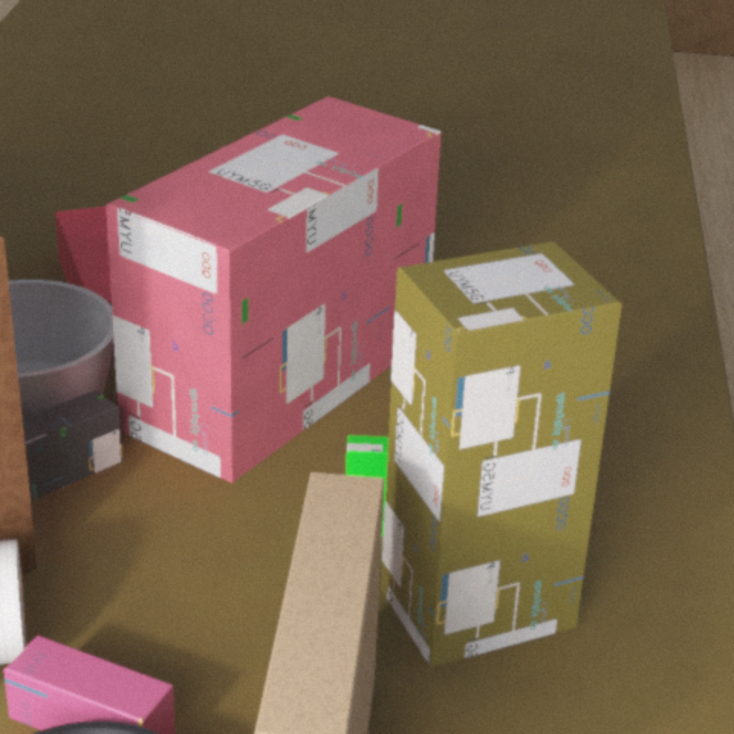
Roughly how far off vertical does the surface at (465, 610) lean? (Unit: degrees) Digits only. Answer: 0
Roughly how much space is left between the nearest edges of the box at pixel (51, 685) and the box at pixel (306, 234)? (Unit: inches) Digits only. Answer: 6.5
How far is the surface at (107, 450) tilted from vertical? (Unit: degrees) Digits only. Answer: 0
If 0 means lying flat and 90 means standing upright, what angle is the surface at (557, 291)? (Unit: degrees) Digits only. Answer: 0
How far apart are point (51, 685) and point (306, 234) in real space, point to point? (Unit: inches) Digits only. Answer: 10.5
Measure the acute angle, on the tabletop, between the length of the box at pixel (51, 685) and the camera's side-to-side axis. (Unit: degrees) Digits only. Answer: 25
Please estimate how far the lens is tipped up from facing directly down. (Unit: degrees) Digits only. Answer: 58
